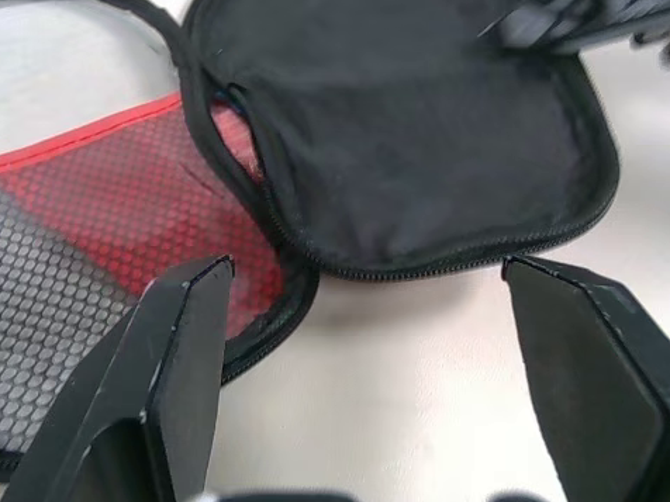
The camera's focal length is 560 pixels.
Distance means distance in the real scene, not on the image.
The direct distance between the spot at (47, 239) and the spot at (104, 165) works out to four centimetres.
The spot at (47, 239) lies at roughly eighteen centimetres from the camera.
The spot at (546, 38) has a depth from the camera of eighteen centimetres.
